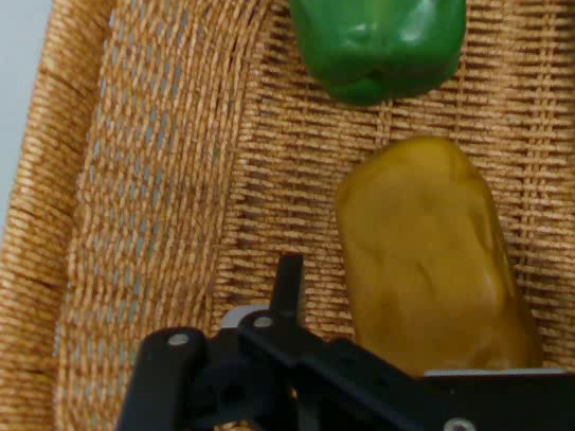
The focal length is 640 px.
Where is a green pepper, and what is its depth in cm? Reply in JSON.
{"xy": [377, 9], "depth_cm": 19.0}
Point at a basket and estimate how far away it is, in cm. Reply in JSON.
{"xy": [186, 156], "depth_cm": 23.6}
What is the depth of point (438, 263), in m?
0.187
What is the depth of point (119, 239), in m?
0.220
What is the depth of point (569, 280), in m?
0.221
